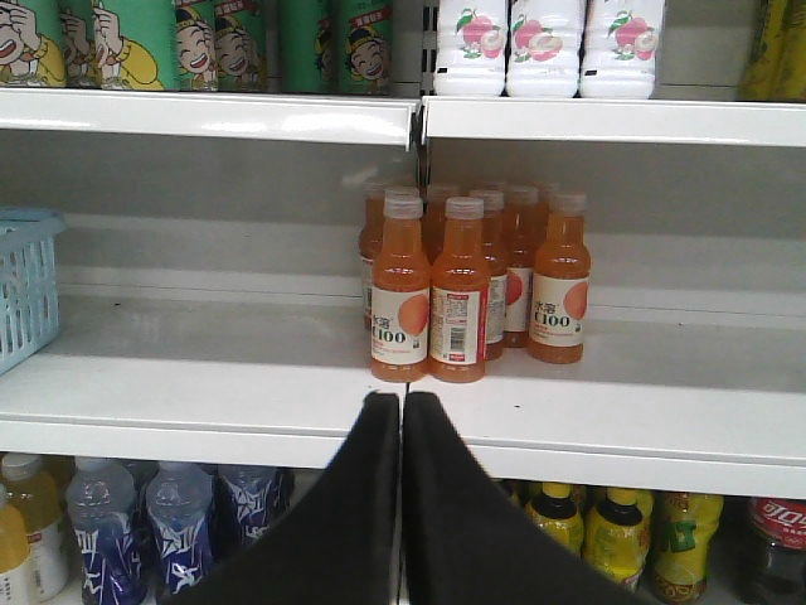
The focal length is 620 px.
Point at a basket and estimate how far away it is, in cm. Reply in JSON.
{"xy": [29, 301], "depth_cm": 68.7}
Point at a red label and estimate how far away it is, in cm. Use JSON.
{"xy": [778, 517], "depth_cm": 70.9}
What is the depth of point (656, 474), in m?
0.551
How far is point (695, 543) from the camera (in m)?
0.729
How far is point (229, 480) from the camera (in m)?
0.742
